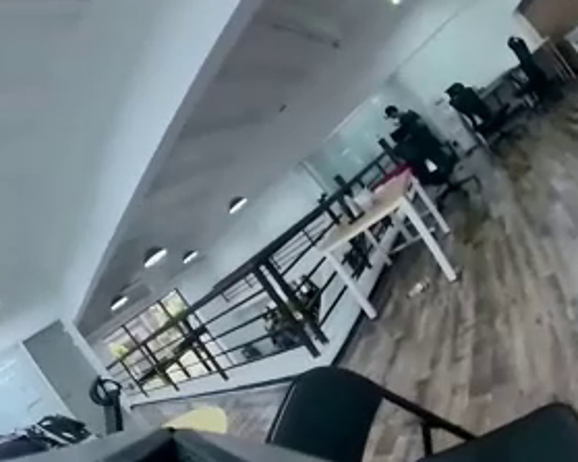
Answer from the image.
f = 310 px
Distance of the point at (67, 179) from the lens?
Around 9.8 ft

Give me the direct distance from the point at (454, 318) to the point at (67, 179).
Around 12.8 ft

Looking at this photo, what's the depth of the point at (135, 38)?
Around 6.3 ft

